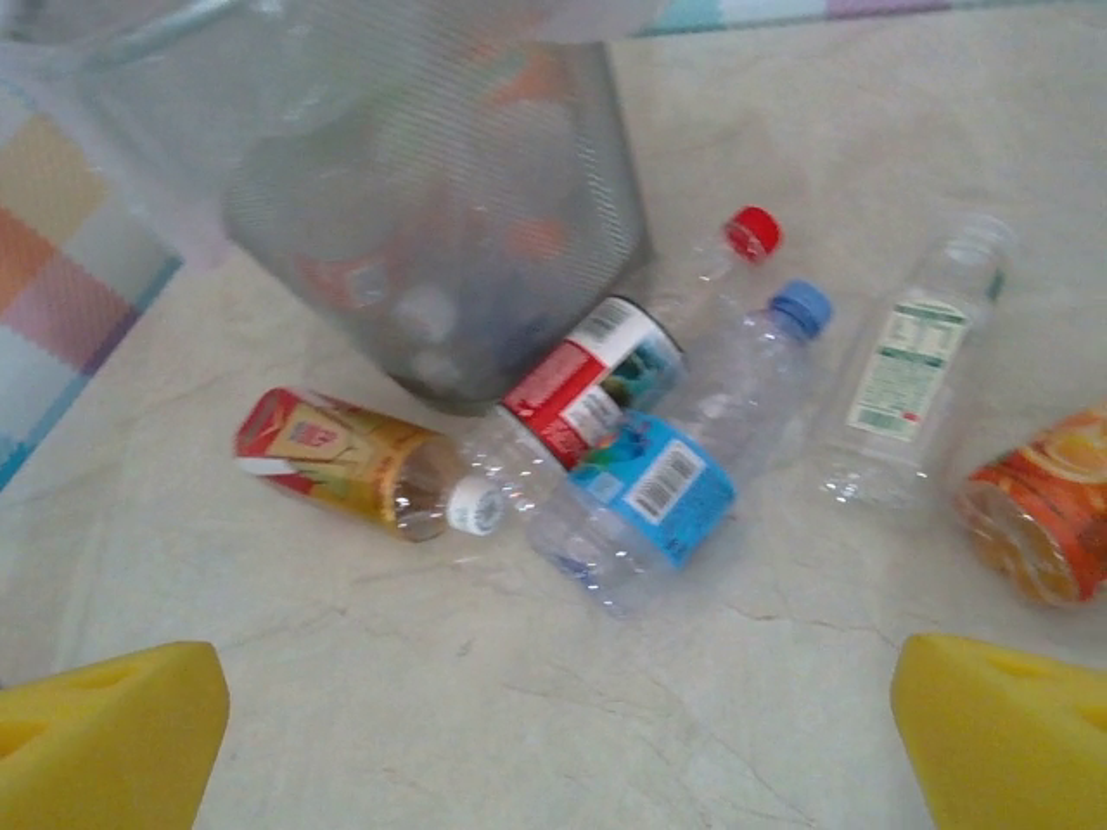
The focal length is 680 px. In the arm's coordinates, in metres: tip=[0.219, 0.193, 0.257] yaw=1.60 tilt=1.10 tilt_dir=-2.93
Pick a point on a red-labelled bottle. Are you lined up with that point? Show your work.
Red-labelled bottle: pixel (597, 372)
Spot straight below the gripper: (752, 817)
Error right in the image ≈ -0.038 m
Error up in the image ≈ 0.200 m
Image right, in the arm's axes = (cos(yaw), sin(yaw)) = (cos(1.60), sin(1.60)) = (-0.029, 1.000)
Image up, in the arm's axes = (-sin(yaw), cos(yaw)) = (-1.000, -0.029)
Move = error right · image right + error up · image up = -0.038 · (-0.029, 1.000) + 0.200 · (-1.000, -0.029) = (-0.199, -0.044) m
New position = tip + move = (0.219, 0.193) + (-0.199, -0.044) = (0.020, 0.149) m
Length of the move = √((-0.199)² + (-0.044)²) = 0.204 m
Lined up (within 0.02 m)? 0.204 ≥ 0.02, so no
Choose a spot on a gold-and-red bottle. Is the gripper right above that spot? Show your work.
Gold-and-red bottle: pixel (346, 459)
Spot straight below the gripper: (752, 817)
Error right in the image ≈ -0.186 m
Error up in the image ≈ 0.177 m
Image right, in the arm's axes = (cos(yaw), sin(yaw)) = (cos(1.60), sin(1.60)) = (-0.029, 1.000)
Image up, in the arm's axes = (-sin(yaw), cos(yaw)) = (-1.000, -0.029)
Move = error right · image right + error up · image up = -0.186 · (-0.029, 1.000) + 0.177 · (-1.000, -0.029) = (-0.172, -0.191) m
New position = tip + move = (0.219, 0.193) + (-0.172, -0.191) = (0.047, 0.002) m
Length of the move = √((-0.172)² + (-0.191)²) = 0.257 m
Lined up (within 0.02 m)? 0.257 ≥ 0.02, so no
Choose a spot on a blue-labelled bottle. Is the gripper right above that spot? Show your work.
Blue-labelled bottle: pixel (666, 485)
Spot straight below the gripper: (752, 817)
Error right in the image ≈ -0.009 m
Error up in the image ≈ 0.125 m
Image right, in the arm's axes = (cos(yaw), sin(yaw)) = (cos(1.60), sin(1.60)) = (-0.029, 1.000)
Image up, in the arm's axes = (-sin(yaw), cos(yaw)) = (-1.000, -0.029)
Move = error right · image right + error up · image up = -0.009 · (-0.029, 1.000) + 0.125 · (-1.000, -0.029) = (-0.125, -0.013) m
New position = tip + move = (0.219, 0.193) + (-0.125, -0.013) = (0.094, 0.180) m
Length of the move = √((-0.125)² + (-0.013)²) = 0.126 m
Lined up (within 0.02 m)? 0.126 ≥ 0.02, so no
